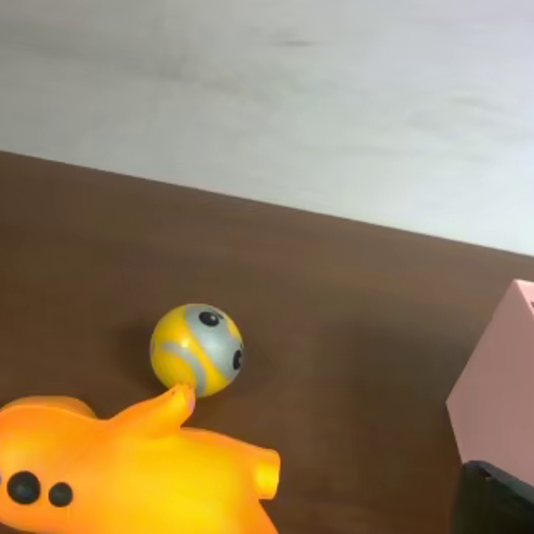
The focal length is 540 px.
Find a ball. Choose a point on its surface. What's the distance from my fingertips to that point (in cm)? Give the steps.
Where the fingertips would meet: pixel (196, 493), depth ≈ 9.5 cm
Ball: pixel (196, 341), depth ≈ 30.7 cm
Ahead = object depth - fingertip depth = 30.7 - 9.5 = 21.2 cm
Right of the fingertips ≈ -0.2 cm
Down from the fingertips ≈ -1.1 cm
Distance = √(ahead² + right² + down²) = √(21.2² + (-0.2)² + (-1.1)²) = 21.2 cm
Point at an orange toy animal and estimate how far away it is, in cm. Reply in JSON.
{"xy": [144, 486], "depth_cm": 21.5}
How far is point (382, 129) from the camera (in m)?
0.55
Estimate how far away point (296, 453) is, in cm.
31.5
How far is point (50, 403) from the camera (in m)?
0.25
